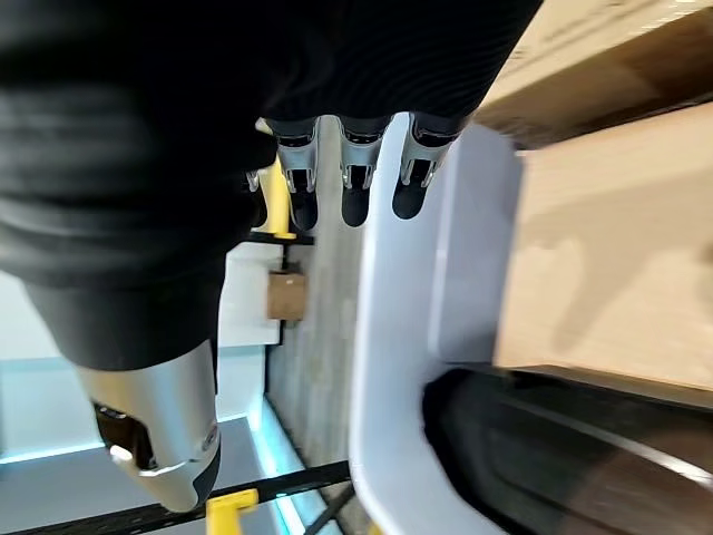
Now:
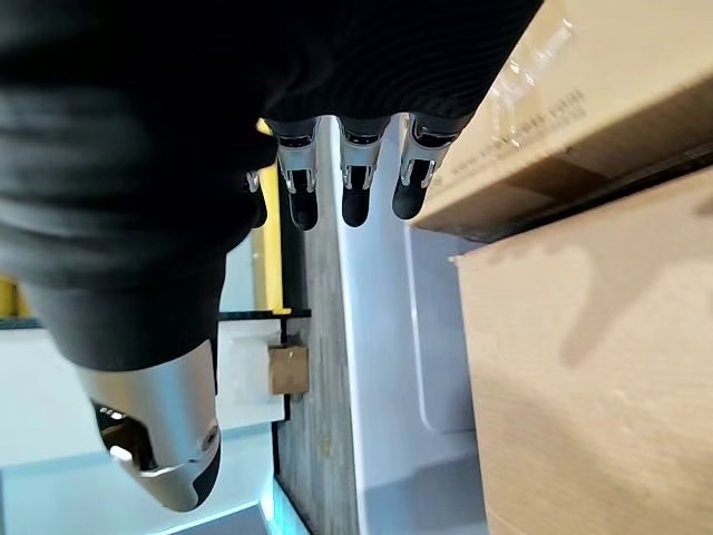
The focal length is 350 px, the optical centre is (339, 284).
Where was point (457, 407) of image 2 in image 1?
[472, 342]
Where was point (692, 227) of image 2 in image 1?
out of view
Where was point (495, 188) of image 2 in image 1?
[592, 66]
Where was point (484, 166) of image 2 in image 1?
[586, 31]
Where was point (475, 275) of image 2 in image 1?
[529, 192]
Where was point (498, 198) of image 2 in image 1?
[588, 86]
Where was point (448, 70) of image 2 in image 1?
on the gripper
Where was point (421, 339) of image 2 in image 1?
[447, 265]
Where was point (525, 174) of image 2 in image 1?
[642, 45]
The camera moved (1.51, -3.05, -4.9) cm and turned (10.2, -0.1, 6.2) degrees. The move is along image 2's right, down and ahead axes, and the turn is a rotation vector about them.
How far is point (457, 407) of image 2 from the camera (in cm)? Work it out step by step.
Same point in image 1: (472, 342)
Lens distortion: small
Without the rotation = (472, 342) rotated by (-10.2, 0.1, -6.2) degrees = (488, 393)
Shift in x = 488 − 457 = 31 px
Pixels from centre = 488 − 339 = 149 px
Depth = (focal length × move right − pixels from centre × move ahead) ÷ shift = (350 × 1.51 − 149 × (-4.9)) ÷ 31 = (528.5 − (-730.1)) ÷ 31 = 1258.6 ÷ 31 = 40.6 cm
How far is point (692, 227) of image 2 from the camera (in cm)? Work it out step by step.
Same point in image 1: out of view, so can't triangulate
Estimated depth ≈ 20.8 cm
